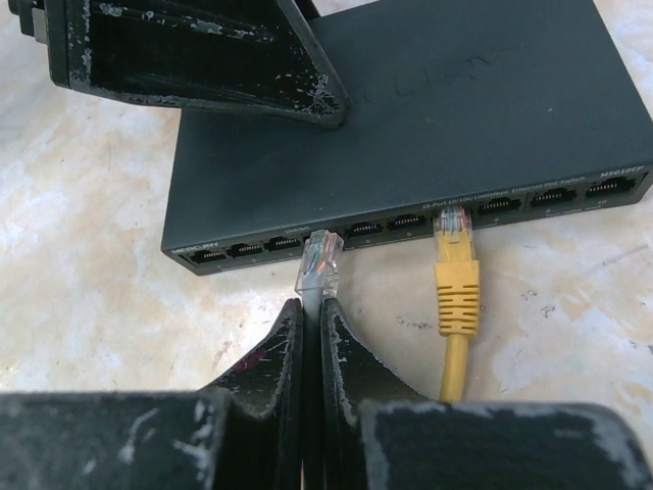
- If I'm looking through this camera, how far away is the point at x=140, y=305?
Options: 6.2 centimeters | 10.5 centimeters | 30.2 centimeters | 17.8 centimeters
- 17.8 centimeters
- which is deeper the point at x=50, y=197 or the point at x=100, y=28
Options: the point at x=100, y=28 | the point at x=50, y=197
- the point at x=50, y=197
- Find the distance between the point at x=648, y=428 and the camera.
Options: 5.4 centimeters | 11.4 centimeters | 24.2 centimeters
- 11.4 centimeters
- What's the distance from my viewpoint to the point at x=71, y=209?
Options: 21.5 centimeters | 10.3 centimeters
- 21.5 centimeters
- i need the depth for the point at x=292, y=114
Options: 14.7 centimeters | 63.4 centimeters | 30.5 centimeters
- 14.7 centimeters
- What is the distance between the camera and the point at x=291, y=86?
Options: 8.4 centimeters | 40.0 centimeters | 14.1 centimeters | 23.8 centimeters
- 14.1 centimeters
